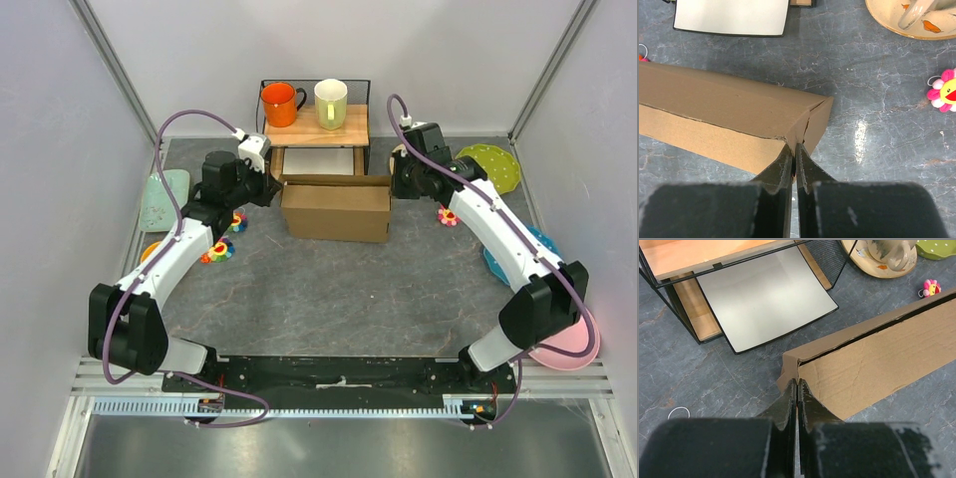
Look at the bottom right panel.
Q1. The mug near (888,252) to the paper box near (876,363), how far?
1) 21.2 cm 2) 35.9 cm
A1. 2) 35.9 cm

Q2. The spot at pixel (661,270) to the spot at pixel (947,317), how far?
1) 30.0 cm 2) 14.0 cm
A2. 1) 30.0 cm

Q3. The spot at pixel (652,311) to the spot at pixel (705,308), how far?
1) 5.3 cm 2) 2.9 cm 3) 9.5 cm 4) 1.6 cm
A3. 3) 9.5 cm

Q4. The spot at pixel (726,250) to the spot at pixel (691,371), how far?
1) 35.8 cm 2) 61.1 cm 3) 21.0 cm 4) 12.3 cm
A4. 3) 21.0 cm

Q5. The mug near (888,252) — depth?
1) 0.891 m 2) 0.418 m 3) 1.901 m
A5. 2) 0.418 m

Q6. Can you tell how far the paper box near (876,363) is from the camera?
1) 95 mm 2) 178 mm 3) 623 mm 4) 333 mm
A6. 2) 178 mm

